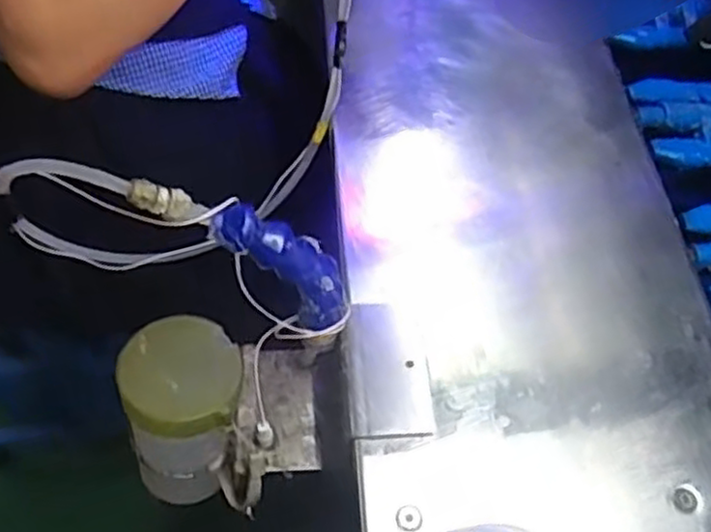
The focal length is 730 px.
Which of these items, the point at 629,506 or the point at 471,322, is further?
the point at 471,322

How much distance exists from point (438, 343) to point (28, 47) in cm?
31.9

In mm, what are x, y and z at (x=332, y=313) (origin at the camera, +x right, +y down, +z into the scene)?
(-13, 27, 415)

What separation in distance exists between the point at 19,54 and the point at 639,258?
16.70 inches

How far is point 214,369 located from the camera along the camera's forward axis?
0.437 metres

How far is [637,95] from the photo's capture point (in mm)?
615

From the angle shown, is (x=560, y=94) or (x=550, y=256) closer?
(x=550, y=256)

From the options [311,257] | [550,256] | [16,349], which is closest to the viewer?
[311,257]

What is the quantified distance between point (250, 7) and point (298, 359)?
1.338 ft

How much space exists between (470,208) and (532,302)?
0.081m

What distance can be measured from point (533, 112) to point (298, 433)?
29.7 cm

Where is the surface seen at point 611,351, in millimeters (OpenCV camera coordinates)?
(157, 53, 445)

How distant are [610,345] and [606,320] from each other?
17 millimetres

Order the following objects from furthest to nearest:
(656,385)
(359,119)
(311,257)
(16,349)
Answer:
(16,349) > (359,119) > (656,385) > (311,257)

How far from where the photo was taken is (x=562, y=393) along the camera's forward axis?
1.415ft

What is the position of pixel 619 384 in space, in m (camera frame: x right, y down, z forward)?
(0.158, 0.071, 0.434)

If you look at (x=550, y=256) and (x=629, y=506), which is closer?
(x=629, y=506)

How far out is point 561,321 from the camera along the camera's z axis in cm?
45.5

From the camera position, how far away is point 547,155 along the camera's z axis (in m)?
0.533

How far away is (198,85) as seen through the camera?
675mm

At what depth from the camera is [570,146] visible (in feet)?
1.761

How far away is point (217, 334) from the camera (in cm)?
45.4

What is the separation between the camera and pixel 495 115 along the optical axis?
0.554 m
